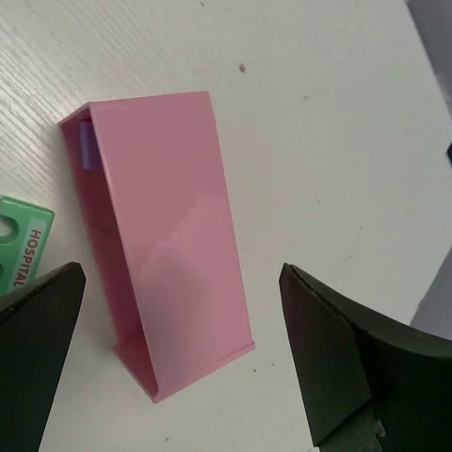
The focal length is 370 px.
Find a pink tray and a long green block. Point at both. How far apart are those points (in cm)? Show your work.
Pink tray: pixel (152, 187), depth ~ 19.3 cm
Long green block: pixel (15, 251), depth ~ 20.4 cm
Offset across the image ~ 8.5 cm
Depth offset = 20.4 - 19.3 = 1.1 cm
Distance = sqrt(offset across the image**2 + depth offset**2) = sqrt(8.5**2 + 1.1**2) = 8.6 cm
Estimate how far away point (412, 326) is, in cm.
48.8
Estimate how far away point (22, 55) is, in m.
0.22
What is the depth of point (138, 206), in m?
0.19
